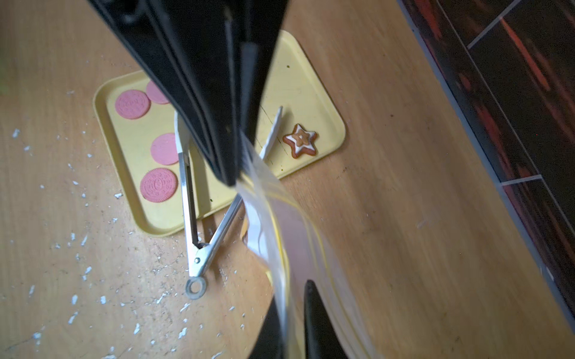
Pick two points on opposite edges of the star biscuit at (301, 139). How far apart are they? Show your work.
Actual size ≈ 4.6 cm
Edges: (294, 127), (311, 155)
Size in the image = √((311 − 294)² + (155 − 127)²) = 33 px
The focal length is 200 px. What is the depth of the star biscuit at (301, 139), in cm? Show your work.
Distance from the camera = focal length × actual size / size in the image = 200 × 4.6 / 33 = 27.9 cm
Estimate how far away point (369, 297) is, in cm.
26.4
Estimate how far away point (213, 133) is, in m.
0.07
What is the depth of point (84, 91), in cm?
28.2
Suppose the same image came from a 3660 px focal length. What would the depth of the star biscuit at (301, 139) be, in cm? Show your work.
Distance from the camera = focal length × actual size / size in the image = 3660 × 4.6 / 33 = 510.2 cm
